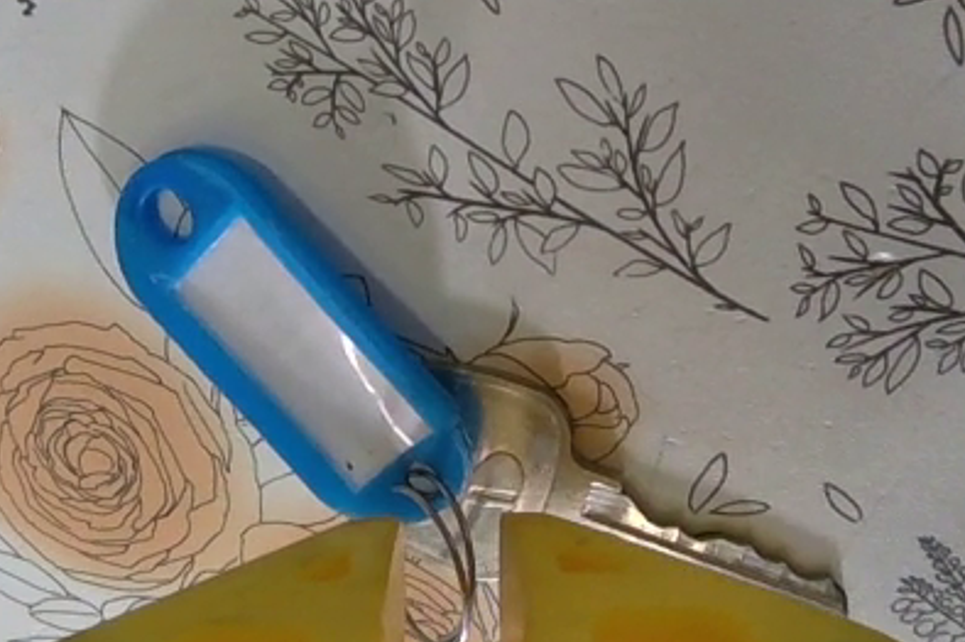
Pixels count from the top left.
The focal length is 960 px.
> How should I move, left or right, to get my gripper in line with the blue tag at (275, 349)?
left
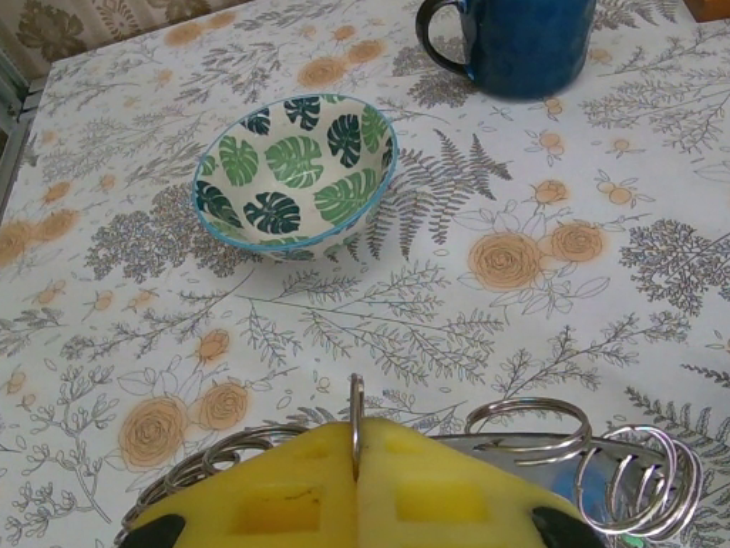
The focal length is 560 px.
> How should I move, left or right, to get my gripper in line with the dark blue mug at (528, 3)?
right
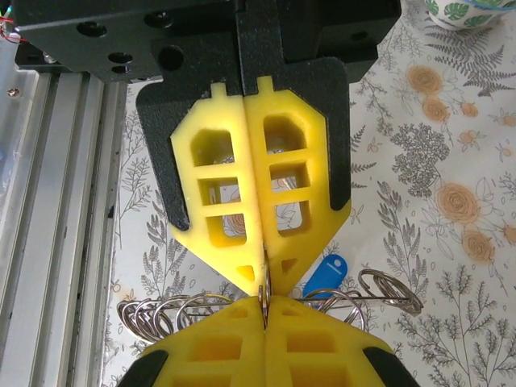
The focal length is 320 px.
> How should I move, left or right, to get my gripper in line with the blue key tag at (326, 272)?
right
